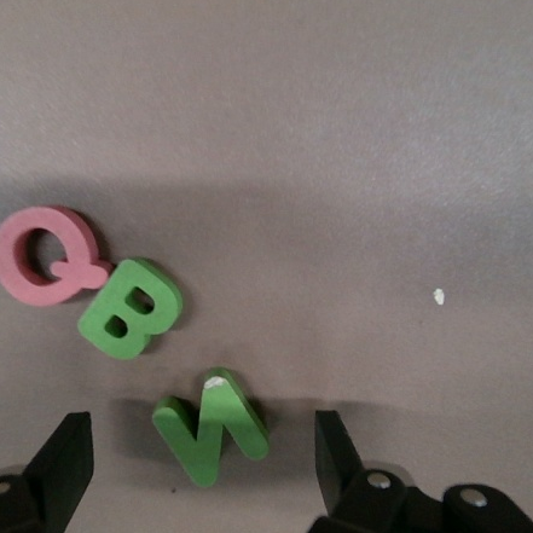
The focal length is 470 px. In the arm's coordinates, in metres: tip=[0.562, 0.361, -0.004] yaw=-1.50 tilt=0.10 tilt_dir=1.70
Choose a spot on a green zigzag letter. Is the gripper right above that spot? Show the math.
Green zigzag letter: at (197, 445)
Spot straight below the gripper: (202, 427)
Gap right in the image ≈ 0.000 m
Gap up in the image ≈ -0.001 m
Image right, in the arm's axes = (cos(yaw), sin(yaw)) = (cos(-1.50), sin(-1.50)) = (0.071, -0.997)
Image up, in the arm's axes = (-sin(yaw), cos(yaw)) = (0.997, 0.071)
Move = gap right · image right + gap up · image up = 0.000 · (0.071, -0.997) + (-0.001) · (0.997, 0.071) = (-0.001, 0.000) m
Goal = tip + move = (0.562, 0.361) + (-0.001, 0.000) = (0.561, 0.361) m
Distance to move = √((-0.001)² + 0.000²) = 0.001 m
Lined up (within 0.02 m)? 0.001 < 0.02, so yes
